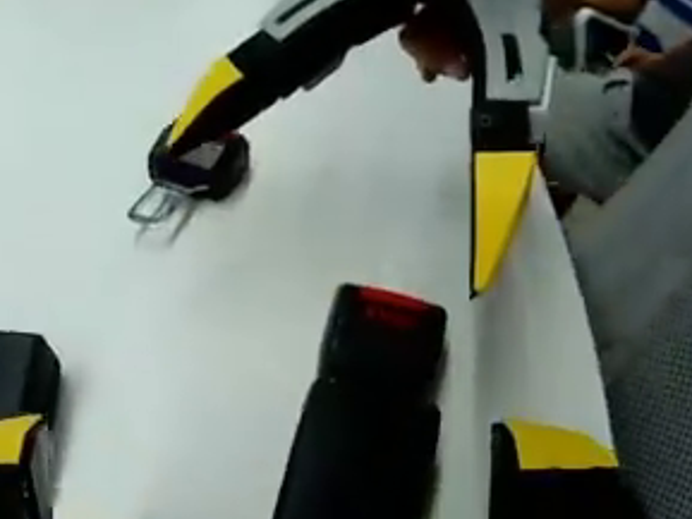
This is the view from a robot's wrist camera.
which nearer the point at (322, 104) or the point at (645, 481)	the point at (645, 481)
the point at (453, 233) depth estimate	28.8 centimeters
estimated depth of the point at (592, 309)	28.2 centimeters
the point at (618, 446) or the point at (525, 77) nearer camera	the point at (525, 77)
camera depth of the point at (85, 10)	46.4 centimeters
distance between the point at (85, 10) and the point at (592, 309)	57.0 centimeters
